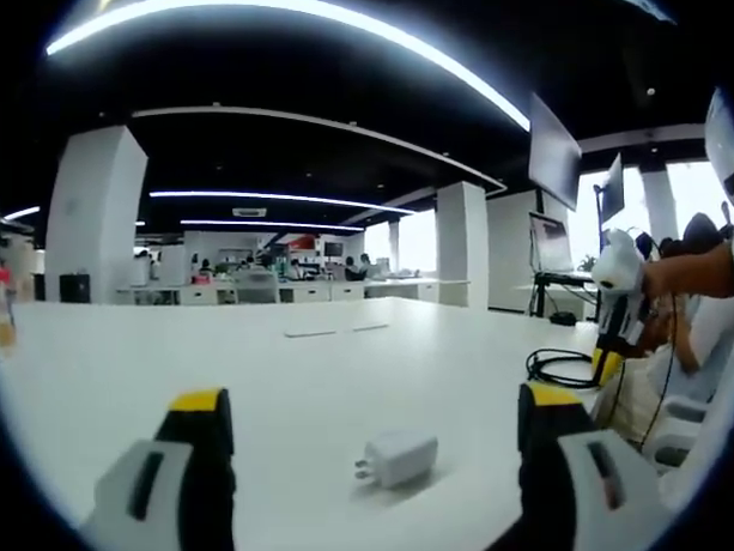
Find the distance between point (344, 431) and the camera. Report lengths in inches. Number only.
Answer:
8.7
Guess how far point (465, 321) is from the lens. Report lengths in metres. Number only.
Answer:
0.743
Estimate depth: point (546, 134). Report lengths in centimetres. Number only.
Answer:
66.7
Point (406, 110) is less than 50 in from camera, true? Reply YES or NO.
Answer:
NO
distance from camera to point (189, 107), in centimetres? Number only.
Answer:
178.2
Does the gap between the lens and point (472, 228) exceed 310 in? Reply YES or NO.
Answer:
NO
